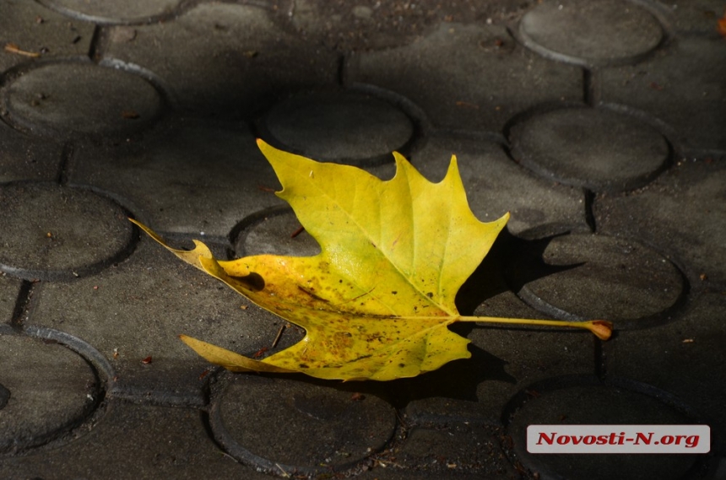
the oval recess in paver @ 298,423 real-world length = 9.3 centimeters
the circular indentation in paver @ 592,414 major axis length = 9.8 centimeters
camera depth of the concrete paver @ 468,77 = 96.3 centimeters
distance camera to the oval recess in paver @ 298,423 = 67.8 centimeters
